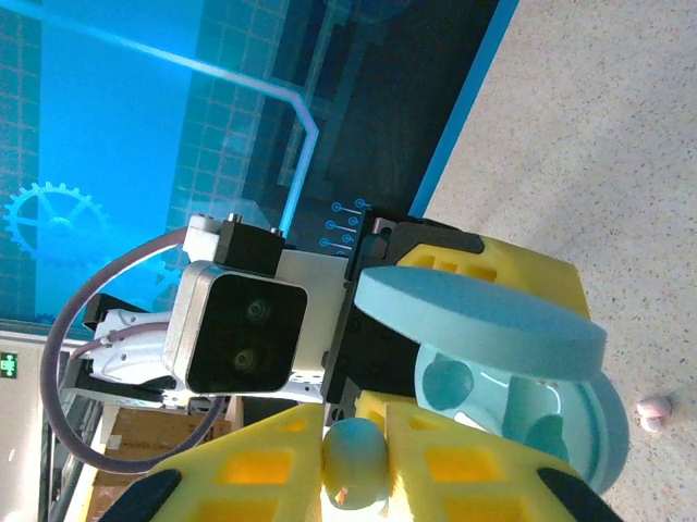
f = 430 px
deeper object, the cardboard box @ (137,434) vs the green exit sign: the green exit sign
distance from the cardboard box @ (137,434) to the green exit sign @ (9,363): 337.4 cm
